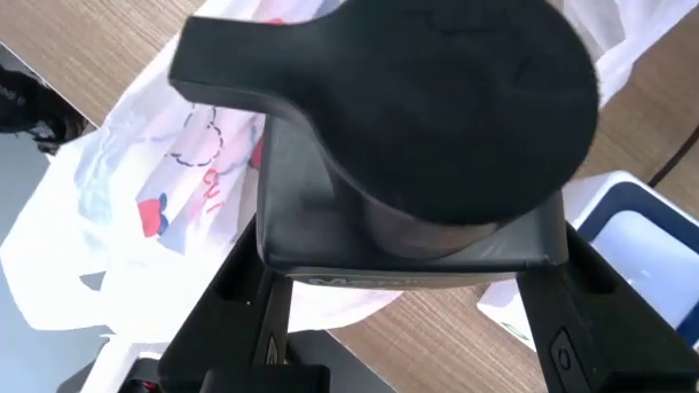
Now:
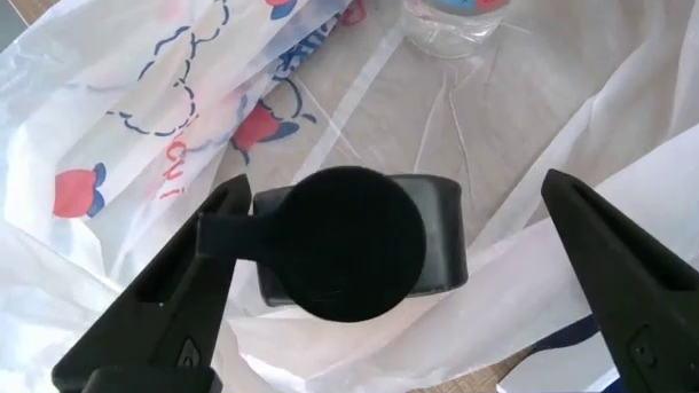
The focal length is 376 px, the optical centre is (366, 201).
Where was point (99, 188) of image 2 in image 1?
[163, 212]
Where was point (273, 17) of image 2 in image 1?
hidden
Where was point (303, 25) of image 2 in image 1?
hidden
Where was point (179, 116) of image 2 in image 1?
[212, 149]
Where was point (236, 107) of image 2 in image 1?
[249, 135]
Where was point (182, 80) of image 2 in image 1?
[212, 123]
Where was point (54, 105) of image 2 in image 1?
[132, 156]
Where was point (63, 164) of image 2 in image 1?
[140, 197]
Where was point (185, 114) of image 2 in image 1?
[216, 147]
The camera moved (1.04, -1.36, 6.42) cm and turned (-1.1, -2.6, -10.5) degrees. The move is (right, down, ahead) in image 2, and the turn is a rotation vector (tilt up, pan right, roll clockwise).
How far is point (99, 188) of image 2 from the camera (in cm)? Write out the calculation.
Match in image 1: (163, 212)
Lens distortion: small
With the camera's turn undone = (163, 212) rotated by (1.1, 2.6, 10.5) degrees = (186, 170)
Parallax in x = 186 - 99 = 87 px
Pixels from centre = 186 - 366 = -180 px
Depth = (focal length · move right - pixels from centre · move ahead) / parallax = (376 · 1.04 - (-180) · 6.42) / 87 = (391.04 - (-1155.6)) / 87 = 1546.64 / 87 = 17.8 cm
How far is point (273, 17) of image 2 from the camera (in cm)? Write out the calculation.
Match in image 1: hidden, so can't triangulate
Depth by eye ≈ 18.8 cm
